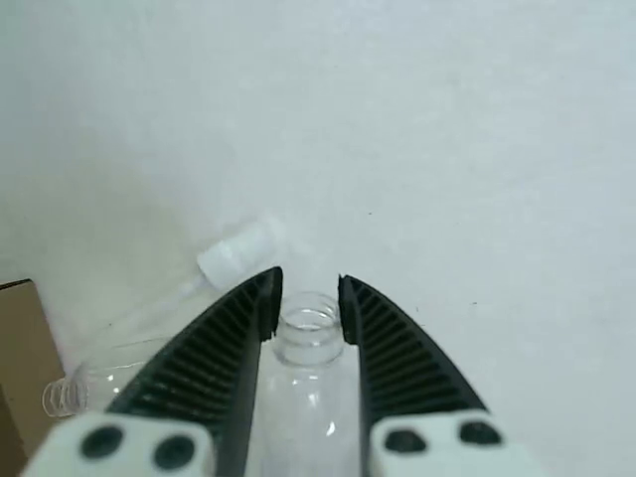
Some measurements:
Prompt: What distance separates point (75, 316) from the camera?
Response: 247 millimetres

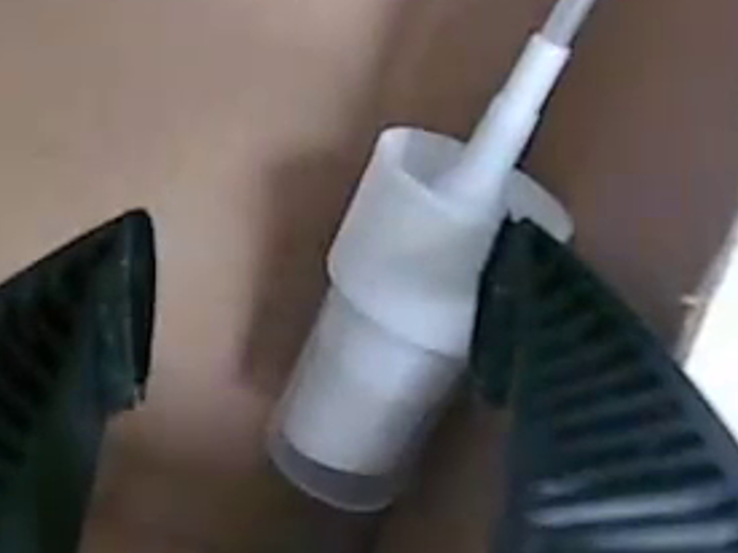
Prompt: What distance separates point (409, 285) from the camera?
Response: 156 millimetres

